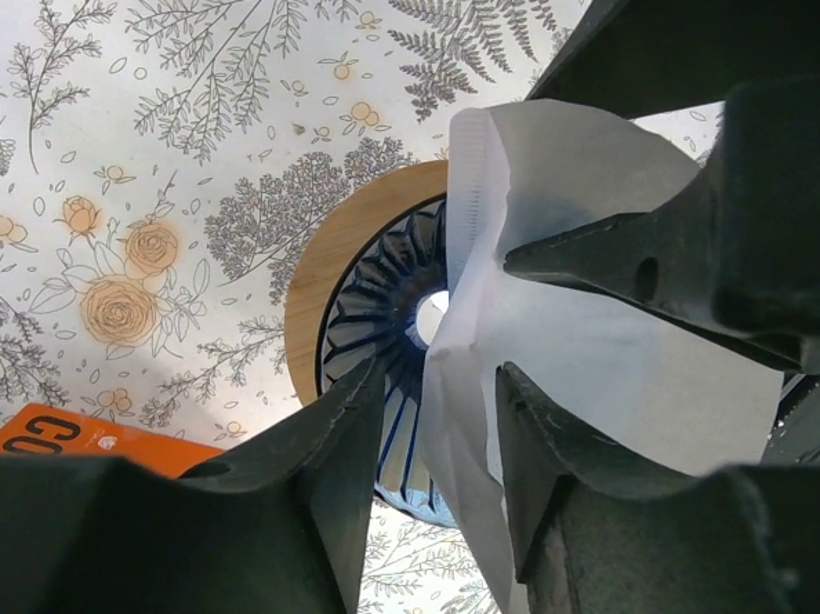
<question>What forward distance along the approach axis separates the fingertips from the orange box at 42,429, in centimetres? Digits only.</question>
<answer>4.9</answer>
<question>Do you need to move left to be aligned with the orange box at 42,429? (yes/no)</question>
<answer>yes</answer>
